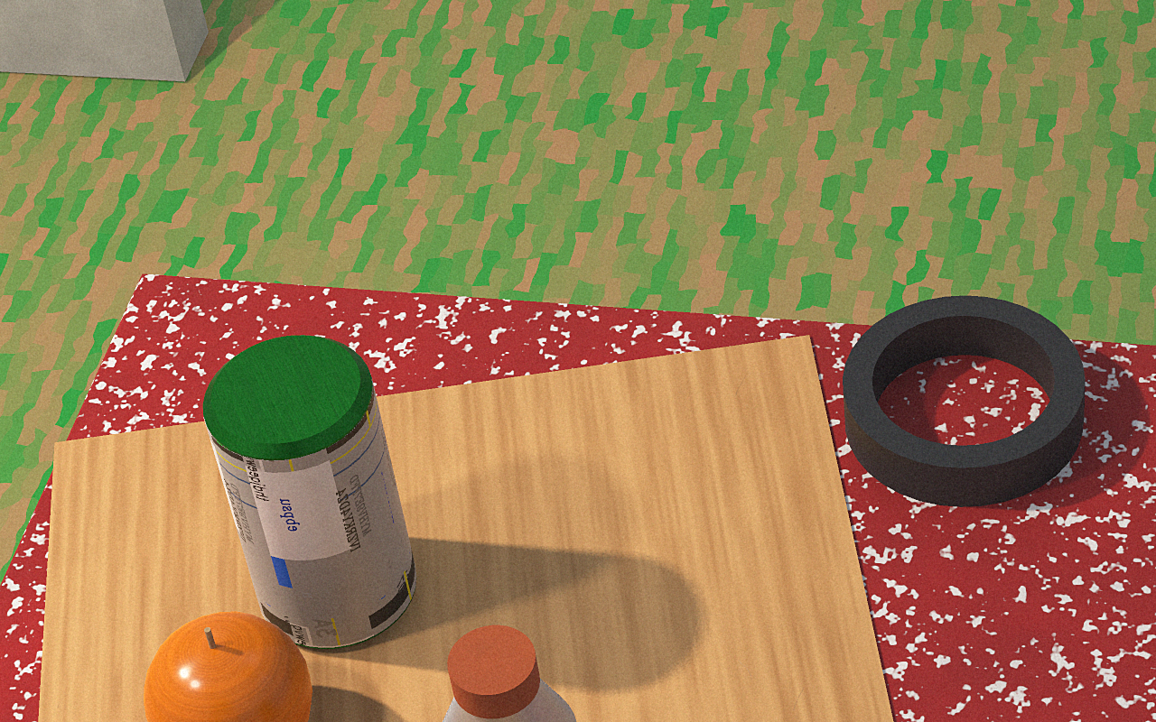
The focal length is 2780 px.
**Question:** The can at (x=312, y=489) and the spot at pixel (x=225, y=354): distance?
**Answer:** It's about 21.7cm.

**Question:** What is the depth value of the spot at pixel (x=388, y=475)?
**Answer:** Its depth is about 109.4cm.

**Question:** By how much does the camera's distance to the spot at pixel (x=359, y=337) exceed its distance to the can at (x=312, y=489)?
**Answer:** Estimated 20.1cm.

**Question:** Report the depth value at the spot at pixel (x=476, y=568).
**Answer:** It's about 115.3cm away.

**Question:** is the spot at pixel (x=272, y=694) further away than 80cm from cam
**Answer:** Yep

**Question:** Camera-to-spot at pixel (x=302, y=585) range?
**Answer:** Estimated at 109.8cm.

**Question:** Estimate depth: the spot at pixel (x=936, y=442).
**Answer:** Close to 114.4cm.

